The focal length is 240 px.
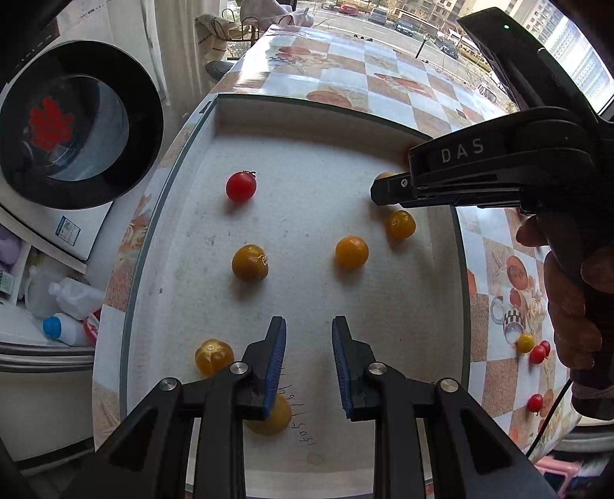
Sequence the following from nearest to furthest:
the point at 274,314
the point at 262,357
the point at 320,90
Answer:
the point at 262,357 → the point at 274,314 → the point at 320,90

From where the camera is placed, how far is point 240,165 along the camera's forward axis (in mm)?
176

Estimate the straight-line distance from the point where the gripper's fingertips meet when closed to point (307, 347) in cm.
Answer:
2.0

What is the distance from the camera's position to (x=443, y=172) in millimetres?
80

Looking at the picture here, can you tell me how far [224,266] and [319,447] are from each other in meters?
0.14

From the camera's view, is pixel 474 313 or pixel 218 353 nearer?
pixel 218 353

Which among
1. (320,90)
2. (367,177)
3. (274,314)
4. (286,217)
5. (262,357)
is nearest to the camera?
(262,357)

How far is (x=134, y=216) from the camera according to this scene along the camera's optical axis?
0.503 feet

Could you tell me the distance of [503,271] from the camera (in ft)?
0.63

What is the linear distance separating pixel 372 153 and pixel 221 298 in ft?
0.60

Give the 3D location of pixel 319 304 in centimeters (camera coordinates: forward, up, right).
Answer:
(14.9, -2.6, 0.7)

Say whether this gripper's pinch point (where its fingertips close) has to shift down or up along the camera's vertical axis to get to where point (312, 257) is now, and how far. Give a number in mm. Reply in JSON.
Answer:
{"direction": "up", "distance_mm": 38}

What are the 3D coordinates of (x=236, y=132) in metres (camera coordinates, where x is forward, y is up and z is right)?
(0.188, 0.121, -0.068)

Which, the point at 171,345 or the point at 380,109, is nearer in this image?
the point at 171,345

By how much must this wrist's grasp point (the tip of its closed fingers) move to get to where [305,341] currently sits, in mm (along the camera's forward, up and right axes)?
(10, -14, -2)

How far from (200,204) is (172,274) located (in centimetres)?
5.6

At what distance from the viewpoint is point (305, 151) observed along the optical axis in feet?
0.62

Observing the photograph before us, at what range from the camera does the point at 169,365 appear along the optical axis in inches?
4.81

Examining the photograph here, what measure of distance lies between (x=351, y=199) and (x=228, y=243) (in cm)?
9.8

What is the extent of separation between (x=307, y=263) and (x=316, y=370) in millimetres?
69

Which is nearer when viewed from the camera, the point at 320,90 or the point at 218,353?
the point at 218,353

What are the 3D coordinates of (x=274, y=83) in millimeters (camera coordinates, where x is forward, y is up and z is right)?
(227, 218, -43)

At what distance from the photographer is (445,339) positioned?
14.8cm

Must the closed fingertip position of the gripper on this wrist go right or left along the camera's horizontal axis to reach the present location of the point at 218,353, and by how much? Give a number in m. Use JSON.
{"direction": "left", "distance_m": 0.048}

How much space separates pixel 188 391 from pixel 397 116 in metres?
0.32

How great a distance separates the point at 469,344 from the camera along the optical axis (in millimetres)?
126

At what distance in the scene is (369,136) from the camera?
196 millimetres
